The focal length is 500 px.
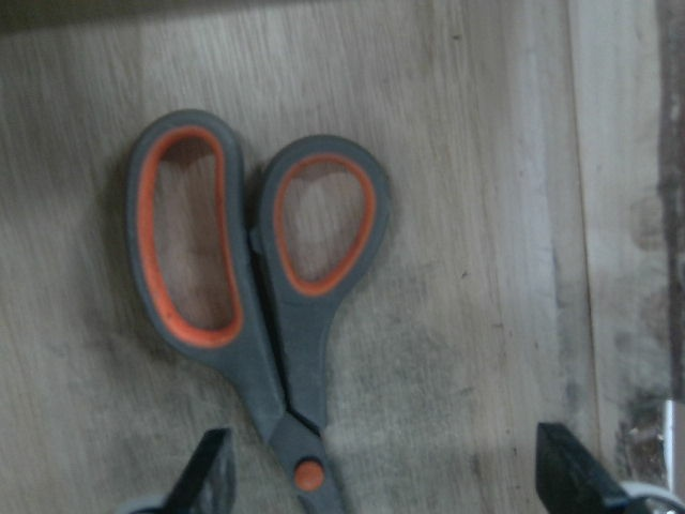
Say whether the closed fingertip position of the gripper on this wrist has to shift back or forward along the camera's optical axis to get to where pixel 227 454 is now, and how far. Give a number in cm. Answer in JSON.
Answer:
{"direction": "back", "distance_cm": 2.1}

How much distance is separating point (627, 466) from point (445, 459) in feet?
0.207

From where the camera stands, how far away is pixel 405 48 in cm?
15.3

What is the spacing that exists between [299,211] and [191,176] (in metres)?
0.035

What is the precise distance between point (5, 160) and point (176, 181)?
0.049 m

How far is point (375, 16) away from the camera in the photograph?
150 mm

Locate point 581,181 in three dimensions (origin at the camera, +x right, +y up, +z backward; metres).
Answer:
(0.062, 0.020, -0.130)

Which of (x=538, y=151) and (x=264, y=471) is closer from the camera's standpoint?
(x=538, y=151)

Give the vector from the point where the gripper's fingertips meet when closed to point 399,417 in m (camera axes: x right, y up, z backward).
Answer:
(0.007, 0.002, -0.013)

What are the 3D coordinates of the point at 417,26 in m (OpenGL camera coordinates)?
(0.023, 0.071, -0.152)

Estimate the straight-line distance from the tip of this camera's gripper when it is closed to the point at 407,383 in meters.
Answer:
0.021

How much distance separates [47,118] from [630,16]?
0.156m

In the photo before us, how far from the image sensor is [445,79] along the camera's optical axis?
15.5cm

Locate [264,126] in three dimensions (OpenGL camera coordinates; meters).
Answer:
(-0.024, 0.041, -0.153)

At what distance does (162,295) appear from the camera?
0.502 ft

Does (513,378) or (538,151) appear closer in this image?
(538,151)

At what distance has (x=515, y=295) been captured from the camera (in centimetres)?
16.2

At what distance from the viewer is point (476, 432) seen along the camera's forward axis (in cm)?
17.8

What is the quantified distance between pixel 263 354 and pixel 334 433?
41mm

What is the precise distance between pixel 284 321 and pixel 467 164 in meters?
0.077

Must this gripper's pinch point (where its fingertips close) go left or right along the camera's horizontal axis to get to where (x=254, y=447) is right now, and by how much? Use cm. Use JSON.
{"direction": "left", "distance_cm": 4.3}

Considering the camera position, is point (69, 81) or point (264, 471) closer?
point (69, 81)

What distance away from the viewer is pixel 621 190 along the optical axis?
0.386 feet

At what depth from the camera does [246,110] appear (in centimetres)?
15.2

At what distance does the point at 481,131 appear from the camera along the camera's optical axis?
160mm
